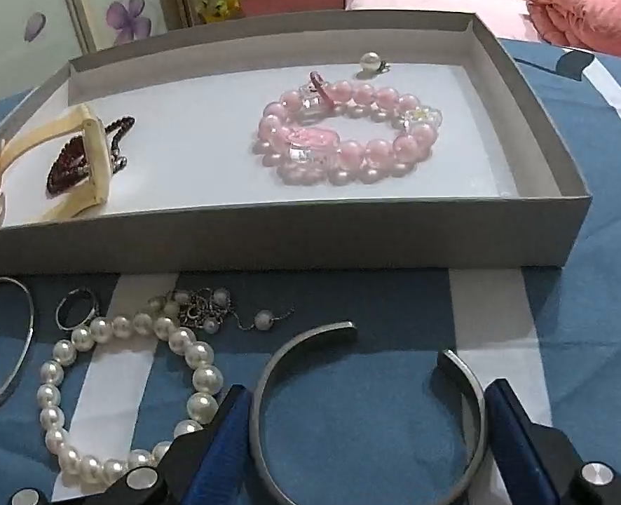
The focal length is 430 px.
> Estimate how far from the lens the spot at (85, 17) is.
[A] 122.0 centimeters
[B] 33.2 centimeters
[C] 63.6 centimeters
A
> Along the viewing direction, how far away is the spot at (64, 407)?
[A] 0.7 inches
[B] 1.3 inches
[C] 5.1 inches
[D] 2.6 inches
C
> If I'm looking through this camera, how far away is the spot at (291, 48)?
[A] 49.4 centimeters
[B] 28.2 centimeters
B
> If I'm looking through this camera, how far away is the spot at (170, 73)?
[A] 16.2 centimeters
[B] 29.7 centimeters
B
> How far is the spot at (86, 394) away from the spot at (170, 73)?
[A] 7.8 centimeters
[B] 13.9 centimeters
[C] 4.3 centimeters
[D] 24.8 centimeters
D
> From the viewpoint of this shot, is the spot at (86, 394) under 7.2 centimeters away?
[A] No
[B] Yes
A
